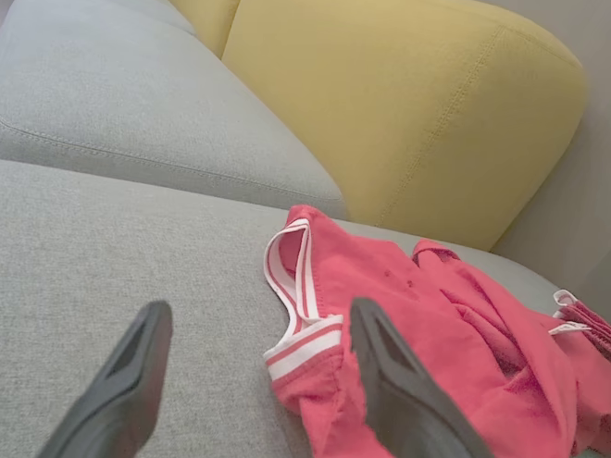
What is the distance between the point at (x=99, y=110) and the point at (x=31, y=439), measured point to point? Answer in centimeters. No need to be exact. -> 50 cm
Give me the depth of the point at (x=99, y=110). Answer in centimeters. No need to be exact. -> 57 cm
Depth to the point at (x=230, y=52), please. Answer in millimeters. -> 1512 mm
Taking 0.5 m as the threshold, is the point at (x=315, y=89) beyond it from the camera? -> yep
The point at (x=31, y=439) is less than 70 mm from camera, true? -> nope
